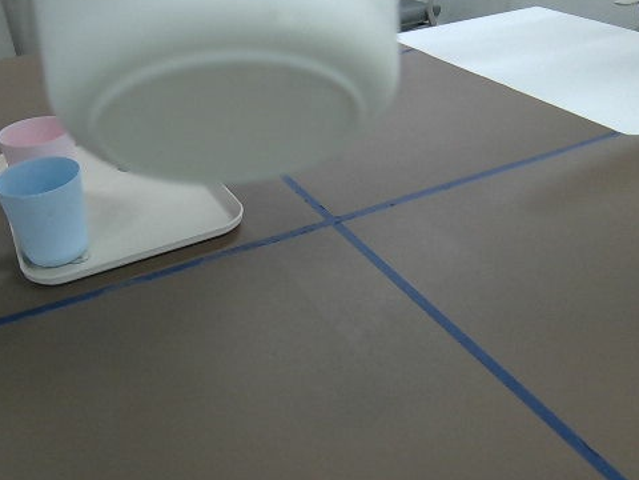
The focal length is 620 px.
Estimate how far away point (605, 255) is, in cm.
54.2
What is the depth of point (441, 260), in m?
0.550
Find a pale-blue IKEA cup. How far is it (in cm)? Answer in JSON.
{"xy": [56, 211], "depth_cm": 55.0}
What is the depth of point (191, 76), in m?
0.176
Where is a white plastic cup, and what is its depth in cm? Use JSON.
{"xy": [216, 38], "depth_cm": 16.3}
